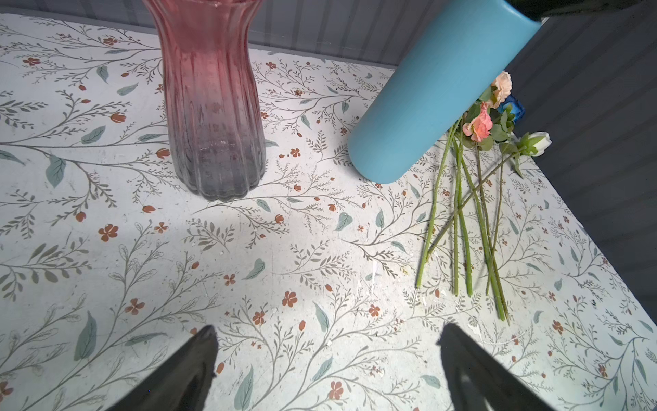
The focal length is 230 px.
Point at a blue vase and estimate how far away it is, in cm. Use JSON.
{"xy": [459, 56], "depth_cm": 20.2}
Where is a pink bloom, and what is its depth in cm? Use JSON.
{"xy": [475, 129], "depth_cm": 46.9}
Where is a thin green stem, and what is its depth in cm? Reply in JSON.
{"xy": [448, 143], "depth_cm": 44.1}
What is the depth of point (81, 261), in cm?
21.7
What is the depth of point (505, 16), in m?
0.177
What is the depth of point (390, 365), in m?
0.257
